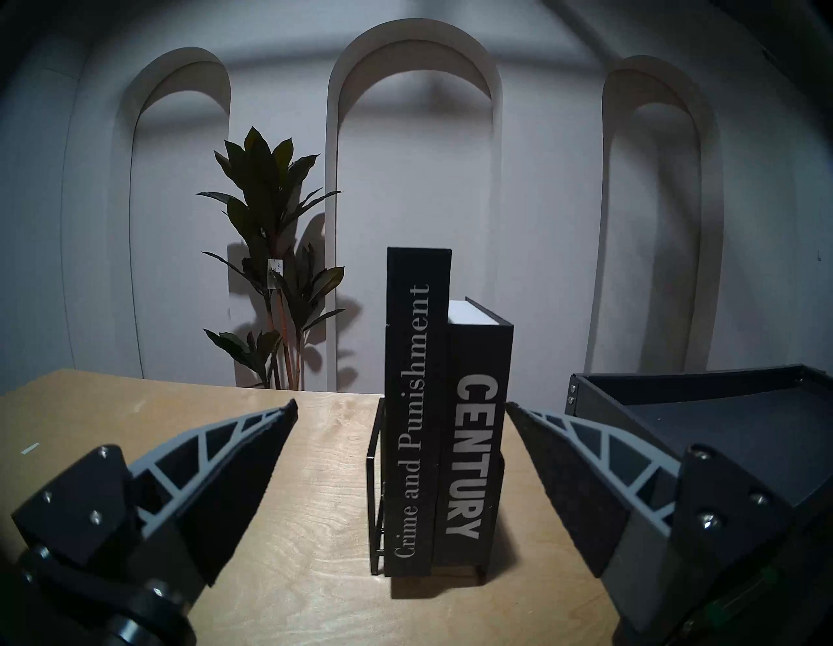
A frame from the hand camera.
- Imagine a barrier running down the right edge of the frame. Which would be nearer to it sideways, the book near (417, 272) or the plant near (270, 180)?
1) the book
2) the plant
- 1
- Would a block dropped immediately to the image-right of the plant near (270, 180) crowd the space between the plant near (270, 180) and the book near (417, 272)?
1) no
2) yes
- 2
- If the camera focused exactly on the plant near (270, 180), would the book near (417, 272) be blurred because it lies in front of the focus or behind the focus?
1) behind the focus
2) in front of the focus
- 2
